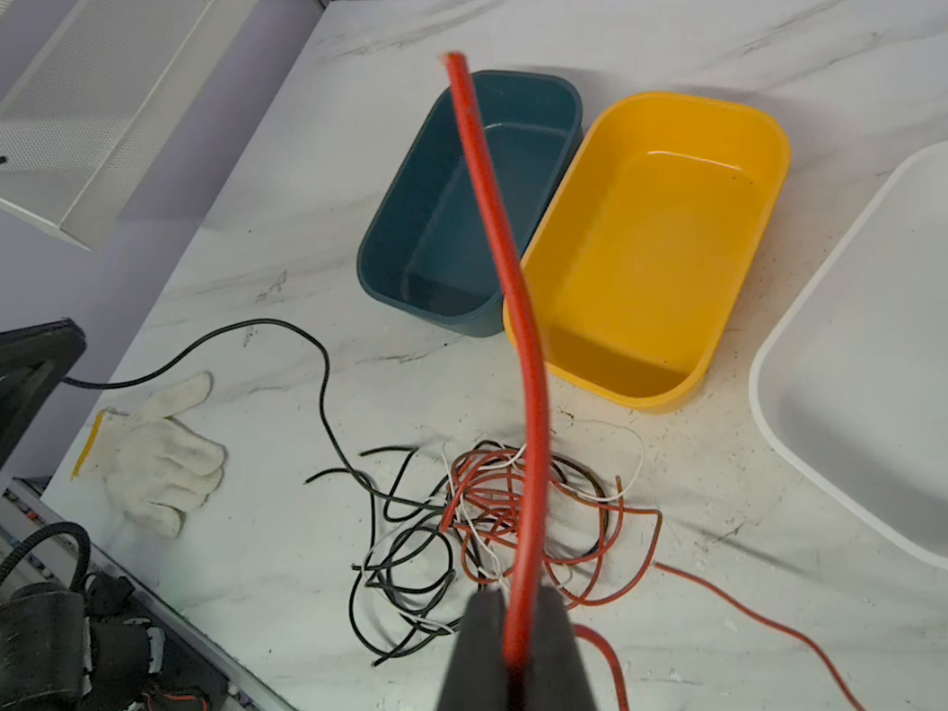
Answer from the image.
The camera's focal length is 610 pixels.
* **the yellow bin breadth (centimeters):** 16.5
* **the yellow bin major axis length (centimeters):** 24.2
